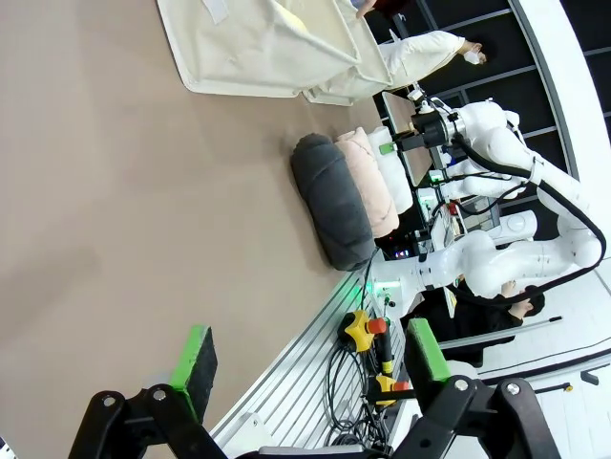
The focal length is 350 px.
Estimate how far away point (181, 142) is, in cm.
32.8
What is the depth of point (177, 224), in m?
0.303
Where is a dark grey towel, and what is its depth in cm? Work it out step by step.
Position in the image: (326, 184)
Edge pixels: (310, 211), (358, 191)
Apparent size = √((358 - 310)² + (211 - 191)²) = 52 px
Real size ≈ 7.7 cm
Depth = focal length × real size / apparent size = 350 × 7.7 / 52 = 51.8 cm
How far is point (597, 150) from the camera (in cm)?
298.6
